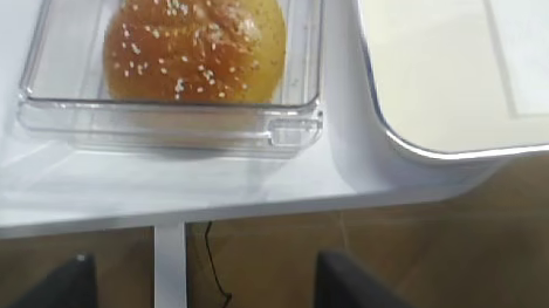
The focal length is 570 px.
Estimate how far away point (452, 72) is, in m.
0.28
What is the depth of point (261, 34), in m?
0.27
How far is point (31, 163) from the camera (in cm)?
30.4
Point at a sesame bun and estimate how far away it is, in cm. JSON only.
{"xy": [194, 35], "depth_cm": 26.9}
